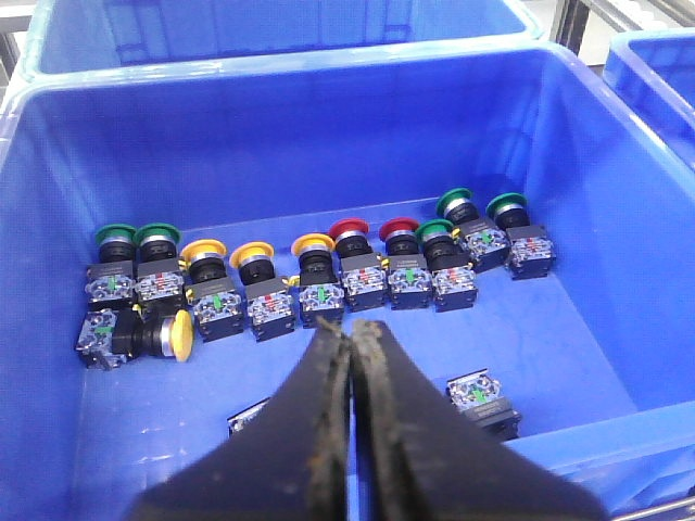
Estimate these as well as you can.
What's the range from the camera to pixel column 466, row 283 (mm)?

Depth: 439 mm.

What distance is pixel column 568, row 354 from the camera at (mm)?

I'd estimate 426 mm.

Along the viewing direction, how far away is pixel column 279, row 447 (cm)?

Approximately 7.3 cm.

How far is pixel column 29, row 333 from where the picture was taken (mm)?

About 322 mm from the camera.

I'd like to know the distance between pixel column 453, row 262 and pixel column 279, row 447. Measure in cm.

Close to 39.2 cm.

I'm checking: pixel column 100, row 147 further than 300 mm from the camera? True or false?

True

